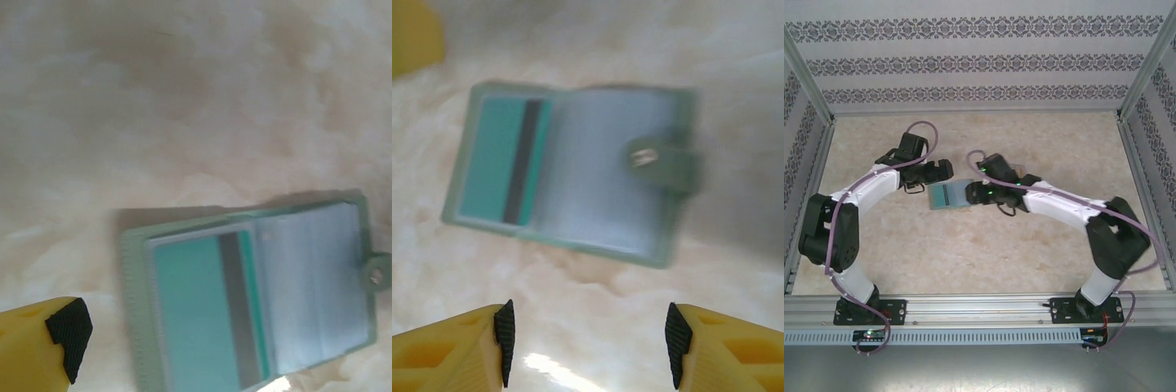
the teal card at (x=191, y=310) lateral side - left
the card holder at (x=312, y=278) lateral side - right
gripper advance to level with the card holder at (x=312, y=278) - 3.5 inches
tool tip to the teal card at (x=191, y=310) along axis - 2.1 inches
